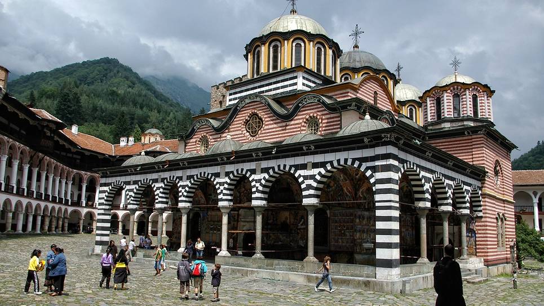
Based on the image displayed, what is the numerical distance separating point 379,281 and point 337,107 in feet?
26.0

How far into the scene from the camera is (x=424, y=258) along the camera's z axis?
15.9 m

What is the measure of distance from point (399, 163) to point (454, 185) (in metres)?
5.24

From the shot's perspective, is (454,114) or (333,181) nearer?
(333,181)

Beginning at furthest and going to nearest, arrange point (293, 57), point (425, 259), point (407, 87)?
point (407, 87) > point (293, 57) > point (425, 259)

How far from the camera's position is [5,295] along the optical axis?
10195 mm

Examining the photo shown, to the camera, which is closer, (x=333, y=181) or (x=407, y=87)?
(x=333, y=181)

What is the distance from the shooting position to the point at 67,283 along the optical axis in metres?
12.4

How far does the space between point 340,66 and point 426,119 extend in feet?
21.7

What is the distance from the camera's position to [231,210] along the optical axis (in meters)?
22.0

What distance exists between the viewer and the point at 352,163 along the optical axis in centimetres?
1491

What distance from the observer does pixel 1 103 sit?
97.4 ft

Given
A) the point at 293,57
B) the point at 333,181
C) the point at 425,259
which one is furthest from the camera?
the point at 293,57

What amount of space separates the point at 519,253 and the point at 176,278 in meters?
19.6

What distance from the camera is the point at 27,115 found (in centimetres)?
3344

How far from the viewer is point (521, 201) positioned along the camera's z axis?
45688 millimetres

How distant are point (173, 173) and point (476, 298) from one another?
12448 millimetres

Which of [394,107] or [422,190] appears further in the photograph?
[394,107]

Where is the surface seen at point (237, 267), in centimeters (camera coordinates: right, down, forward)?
(-119, 399, 1662)

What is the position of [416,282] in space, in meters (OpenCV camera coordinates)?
(4.27, 3.82, 14.10)

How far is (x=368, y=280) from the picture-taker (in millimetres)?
13469

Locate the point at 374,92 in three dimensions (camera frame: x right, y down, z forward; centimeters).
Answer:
(470, -280, 2205)

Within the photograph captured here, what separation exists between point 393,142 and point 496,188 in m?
11.8
